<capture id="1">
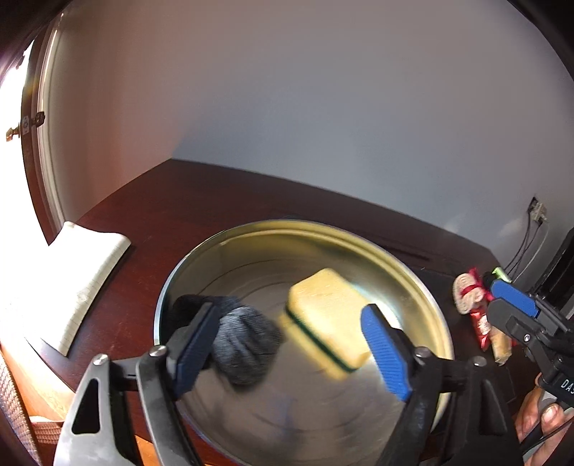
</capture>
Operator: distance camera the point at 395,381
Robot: 2.6 inches.
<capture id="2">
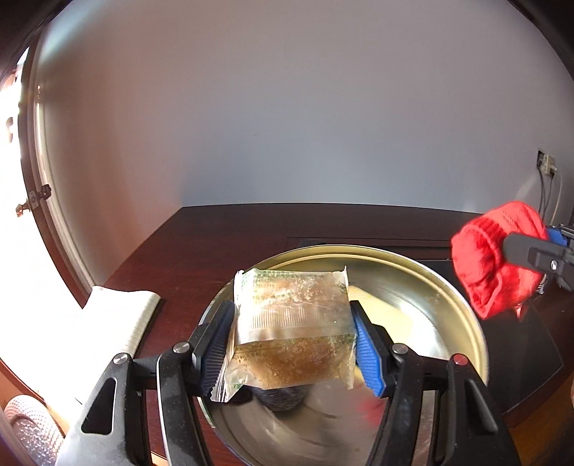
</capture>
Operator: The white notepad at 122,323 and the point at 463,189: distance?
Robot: 33.7 inches.
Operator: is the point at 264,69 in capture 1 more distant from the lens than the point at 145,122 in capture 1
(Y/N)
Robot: N.
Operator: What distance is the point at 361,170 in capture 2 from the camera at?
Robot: 20.4 inches.
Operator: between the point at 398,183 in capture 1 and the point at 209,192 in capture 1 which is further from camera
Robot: The point at 398,183 in capture 1.
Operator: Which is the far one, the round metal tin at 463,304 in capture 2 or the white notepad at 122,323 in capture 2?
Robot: The white notepad.
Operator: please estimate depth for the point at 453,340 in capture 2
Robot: 6.7 inches.
